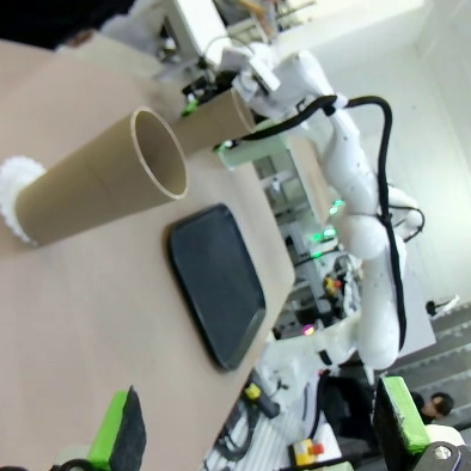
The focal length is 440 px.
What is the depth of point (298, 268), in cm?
258.2
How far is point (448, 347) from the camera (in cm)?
481.3
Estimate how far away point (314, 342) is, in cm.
118.3
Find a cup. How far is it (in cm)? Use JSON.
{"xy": [129, 170], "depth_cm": 33.7}
